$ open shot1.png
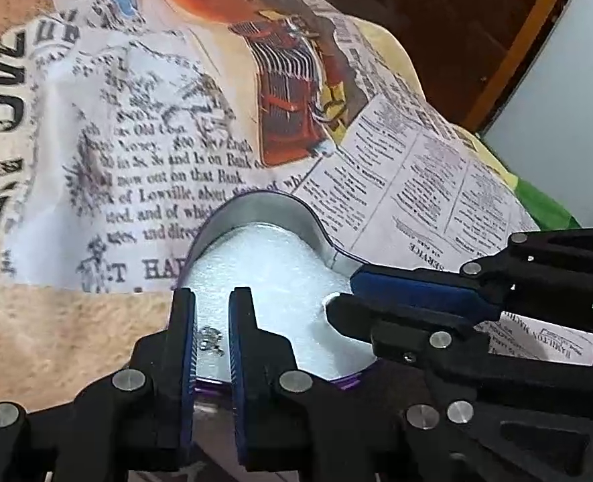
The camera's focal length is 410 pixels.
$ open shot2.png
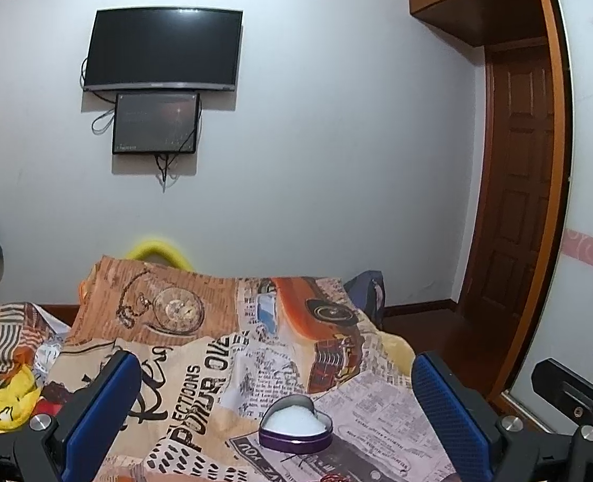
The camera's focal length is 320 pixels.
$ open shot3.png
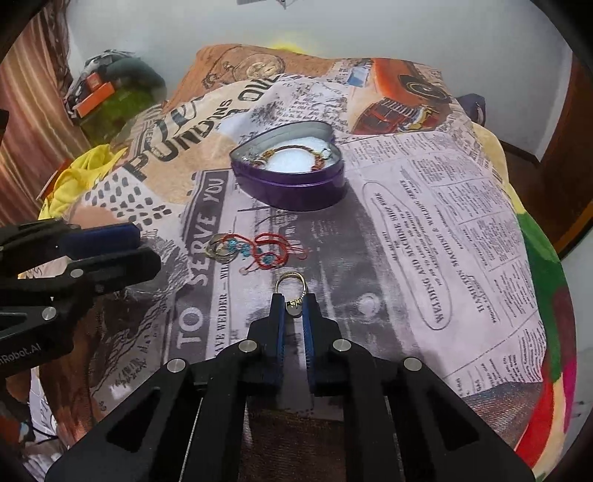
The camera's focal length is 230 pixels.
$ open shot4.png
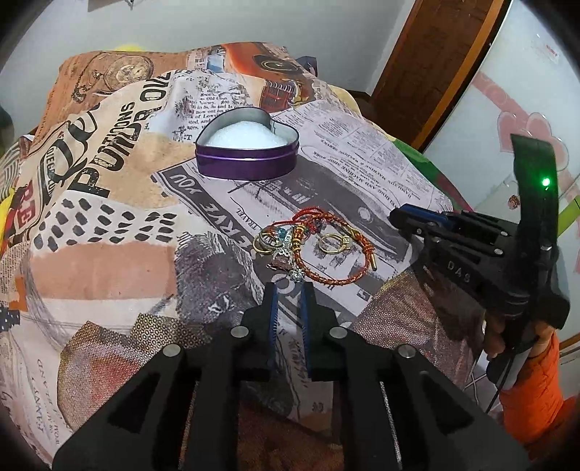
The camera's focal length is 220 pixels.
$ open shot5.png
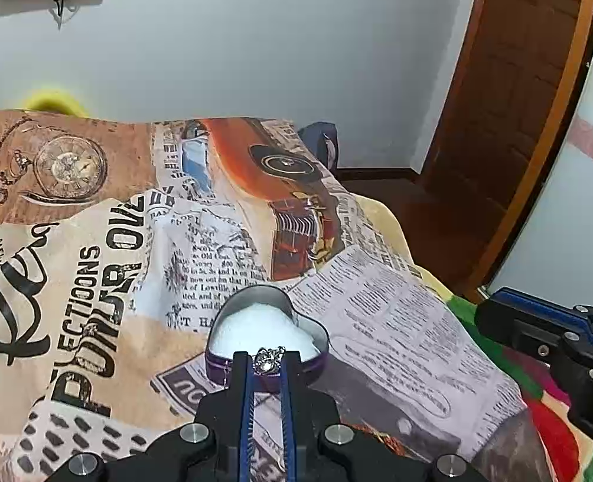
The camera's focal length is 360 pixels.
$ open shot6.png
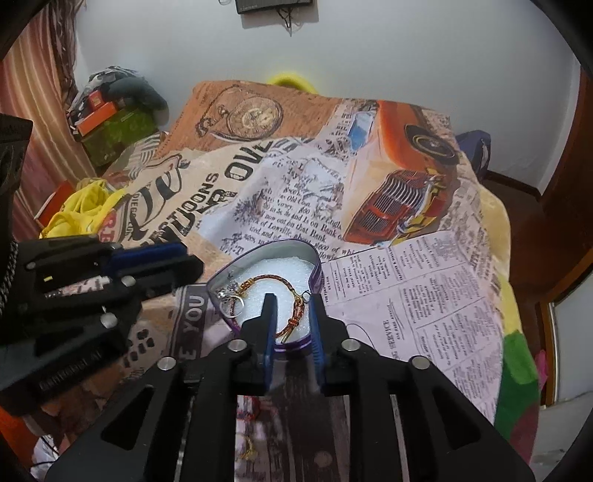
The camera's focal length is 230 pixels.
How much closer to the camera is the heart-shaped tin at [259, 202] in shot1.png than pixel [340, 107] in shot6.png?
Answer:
380 millimeters
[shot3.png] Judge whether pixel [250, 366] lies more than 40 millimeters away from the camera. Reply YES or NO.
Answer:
YES
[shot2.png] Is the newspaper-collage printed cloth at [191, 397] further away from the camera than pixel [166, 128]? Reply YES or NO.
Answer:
NO
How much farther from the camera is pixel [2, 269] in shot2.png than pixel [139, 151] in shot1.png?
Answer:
981 millimeters
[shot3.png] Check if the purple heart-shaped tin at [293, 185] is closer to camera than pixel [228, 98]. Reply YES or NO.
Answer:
YES
